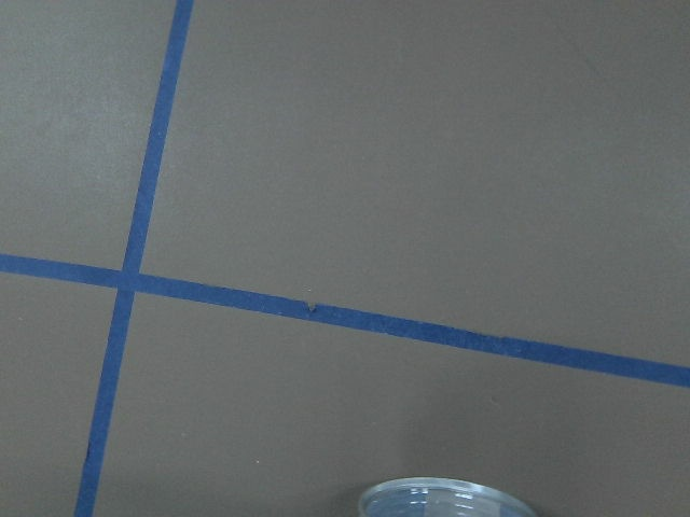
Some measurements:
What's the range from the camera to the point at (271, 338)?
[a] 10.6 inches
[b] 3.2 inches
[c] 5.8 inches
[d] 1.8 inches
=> [a] 10.6 inches
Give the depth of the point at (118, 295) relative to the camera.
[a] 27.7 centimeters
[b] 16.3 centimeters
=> [a] 27.7 centimeters
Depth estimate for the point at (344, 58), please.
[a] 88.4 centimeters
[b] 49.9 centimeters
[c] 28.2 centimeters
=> [c] 28.2 centimeters
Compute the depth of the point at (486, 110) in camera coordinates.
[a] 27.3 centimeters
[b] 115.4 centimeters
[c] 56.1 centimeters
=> [a] 27.3 centimeters
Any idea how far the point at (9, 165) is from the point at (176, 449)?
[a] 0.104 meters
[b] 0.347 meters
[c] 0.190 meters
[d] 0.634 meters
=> [c] 0.190 meters
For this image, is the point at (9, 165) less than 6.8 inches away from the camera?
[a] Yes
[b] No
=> [b] No
